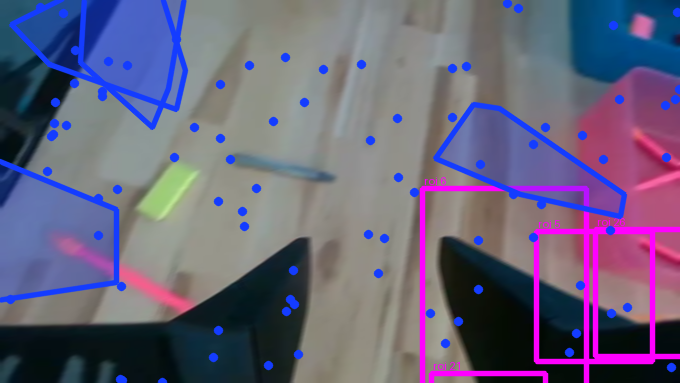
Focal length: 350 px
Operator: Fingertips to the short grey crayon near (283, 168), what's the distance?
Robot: Right now, the short grey crayon near (283, 168) is 20.6 centimeters from the gripper tips.
